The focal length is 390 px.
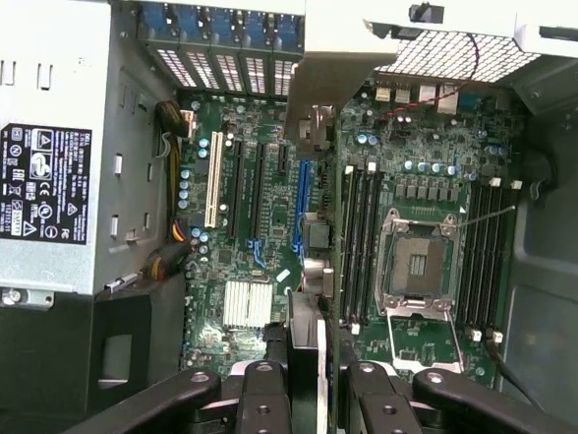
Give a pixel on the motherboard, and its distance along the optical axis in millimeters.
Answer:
(257, 211), 363 millimeters

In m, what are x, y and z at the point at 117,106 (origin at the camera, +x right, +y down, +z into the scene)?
(-0.104, -0.066, 0.233)

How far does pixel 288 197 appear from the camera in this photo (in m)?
0.364

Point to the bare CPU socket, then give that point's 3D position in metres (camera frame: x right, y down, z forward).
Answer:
(419, 265), at (0.124, 0.046, 0.370)

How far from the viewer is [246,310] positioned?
1.185ft

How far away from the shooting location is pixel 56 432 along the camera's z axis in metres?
0.228

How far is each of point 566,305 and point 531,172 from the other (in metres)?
0.125

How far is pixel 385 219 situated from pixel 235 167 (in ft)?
0.490

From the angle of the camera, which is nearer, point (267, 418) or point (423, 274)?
point (267, 418)

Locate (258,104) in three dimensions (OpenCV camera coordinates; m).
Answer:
(-0.029, -0.104, 0.362)

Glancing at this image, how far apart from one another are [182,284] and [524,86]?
32.3 centimetres

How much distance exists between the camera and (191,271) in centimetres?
36.1

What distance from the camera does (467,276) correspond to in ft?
1.217

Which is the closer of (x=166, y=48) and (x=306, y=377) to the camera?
(x=306, y=377)

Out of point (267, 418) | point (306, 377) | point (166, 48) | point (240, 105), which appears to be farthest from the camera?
point (240, 105)

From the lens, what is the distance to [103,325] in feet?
0.734

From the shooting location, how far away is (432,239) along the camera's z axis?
0.369 metres

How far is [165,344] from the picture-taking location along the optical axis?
29.2 cm

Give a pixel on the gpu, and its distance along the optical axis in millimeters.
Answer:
(306, 358), 122 millimeters

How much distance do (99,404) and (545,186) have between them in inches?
15.20
